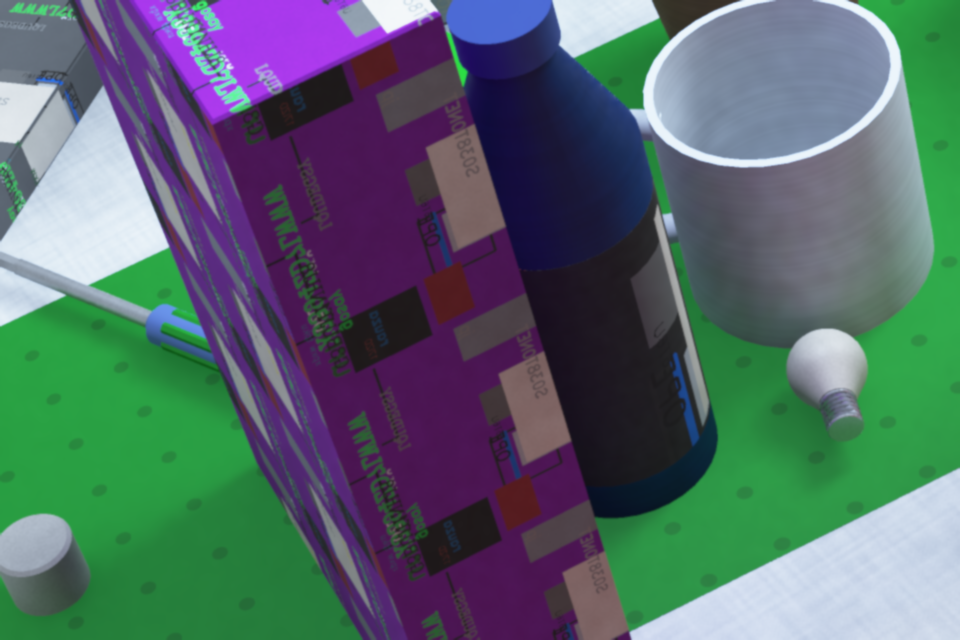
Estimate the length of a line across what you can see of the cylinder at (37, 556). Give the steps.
Real size ≈ 3.2 cm
Opposite edges: (19, 520), (64, 609)
Size in pixels = √((64 − 19)² + (609 − 520)²) = 100 px
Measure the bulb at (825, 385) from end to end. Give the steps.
Real size ≈ 3.0 cm
Opposite edges: (823, 421), (829, 329)
Size in pixels = √((829 − 823)² + (421 − 329)²) = 92 px
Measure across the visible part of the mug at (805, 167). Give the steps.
Real size ≈ 7.9 cm
Opposite edges: (667, 192), (916, 147)
Size in pixels = √((916 − 667)² + (192 − 147)²) = 253 px
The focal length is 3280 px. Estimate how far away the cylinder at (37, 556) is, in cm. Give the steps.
Distance = focal length × real size ÷ size in pixels = 3280 × 3.2 ÷ 100 = 105.0 cm
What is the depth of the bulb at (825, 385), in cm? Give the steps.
Distance = focal length × real size ÷ size in pixels = 3280 × 3.0 ÷ 92 = 107.0 cm
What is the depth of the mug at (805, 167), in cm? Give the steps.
Distance = focal length × real size ÷ size in pixels = 3280 × 7.9 ÷ 253 = 102.4 cm
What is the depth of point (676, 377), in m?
0.99
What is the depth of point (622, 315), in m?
0.96
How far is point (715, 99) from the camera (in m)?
1.07
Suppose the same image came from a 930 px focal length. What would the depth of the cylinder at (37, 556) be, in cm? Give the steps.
Distance = focal length × real size ÷ size in pixels = 930 × 3.2 ÷ 100 = 29.8 cm
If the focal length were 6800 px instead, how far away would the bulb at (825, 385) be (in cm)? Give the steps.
Distance = focal length × real size ÷ size in pixels = 6800 × 3.0 ÷ 92 = 221.7 cm
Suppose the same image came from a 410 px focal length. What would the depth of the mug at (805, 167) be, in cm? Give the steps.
Distance = focal length × real size ÷ size in pixels = 410 × 7.9 ÷ 253 = 12.8 cm
